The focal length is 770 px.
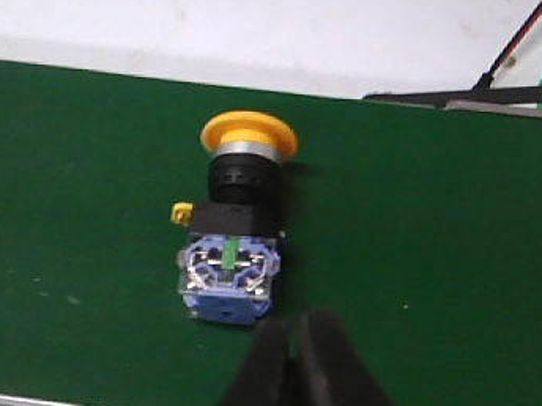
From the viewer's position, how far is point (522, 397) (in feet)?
0.905

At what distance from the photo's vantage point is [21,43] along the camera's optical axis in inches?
17.52

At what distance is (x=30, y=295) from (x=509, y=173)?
197 mm

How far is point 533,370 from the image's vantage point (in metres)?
0.280

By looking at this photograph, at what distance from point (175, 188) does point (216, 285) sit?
61mm

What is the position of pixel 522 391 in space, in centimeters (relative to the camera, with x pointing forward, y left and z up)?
(27.7, -8.9, -6.6)

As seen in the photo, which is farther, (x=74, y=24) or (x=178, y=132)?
(x=74, y=24)

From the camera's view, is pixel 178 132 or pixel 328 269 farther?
pixel 178 132

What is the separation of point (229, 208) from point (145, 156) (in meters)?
0.061

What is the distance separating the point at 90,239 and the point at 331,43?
0.203 m

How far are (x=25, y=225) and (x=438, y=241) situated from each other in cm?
16.3

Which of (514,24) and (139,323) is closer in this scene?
(139,323)

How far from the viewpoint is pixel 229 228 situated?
0.279 meters

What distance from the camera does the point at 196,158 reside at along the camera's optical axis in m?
0.326

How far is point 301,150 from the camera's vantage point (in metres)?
0.328

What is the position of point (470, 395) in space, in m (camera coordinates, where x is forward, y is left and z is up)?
(0.276, -0.070, -0.068)

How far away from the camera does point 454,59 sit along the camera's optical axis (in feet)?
1.436

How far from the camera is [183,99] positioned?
34.0 centimetres

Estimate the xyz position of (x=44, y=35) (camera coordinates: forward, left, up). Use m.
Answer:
(0.447, 0.130, 0.097)

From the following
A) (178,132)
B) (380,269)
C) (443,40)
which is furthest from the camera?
(443,40)

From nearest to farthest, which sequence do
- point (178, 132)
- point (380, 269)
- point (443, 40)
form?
point (380, 269) → point (178, 132) → point (443, 40)

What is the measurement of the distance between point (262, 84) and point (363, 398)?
0.353 metres

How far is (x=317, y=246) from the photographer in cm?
30.6
